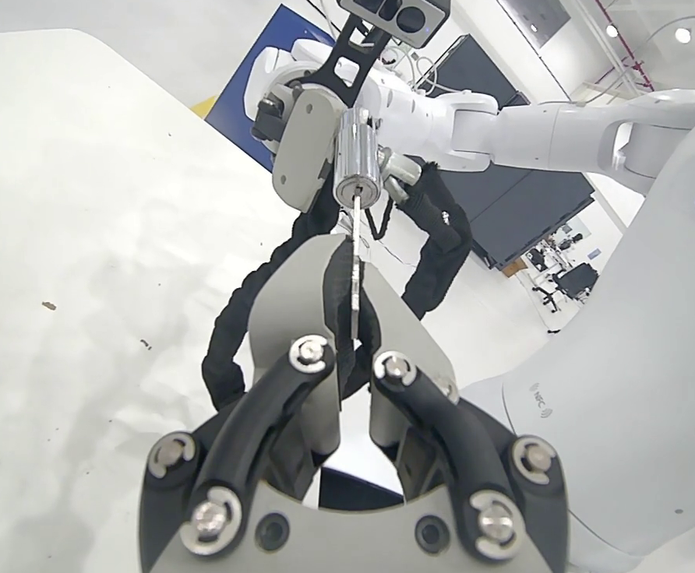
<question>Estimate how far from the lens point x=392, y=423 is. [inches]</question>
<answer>3.4</answer>
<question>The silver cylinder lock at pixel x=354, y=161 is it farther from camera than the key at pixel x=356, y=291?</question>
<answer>yes</answer>
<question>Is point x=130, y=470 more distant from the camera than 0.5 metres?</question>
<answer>no</answer>
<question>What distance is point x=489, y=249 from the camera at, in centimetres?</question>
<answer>455.5</answer>
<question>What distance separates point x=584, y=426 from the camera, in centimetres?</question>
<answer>32.9</answer>
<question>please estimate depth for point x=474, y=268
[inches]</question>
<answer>168.3</answer>
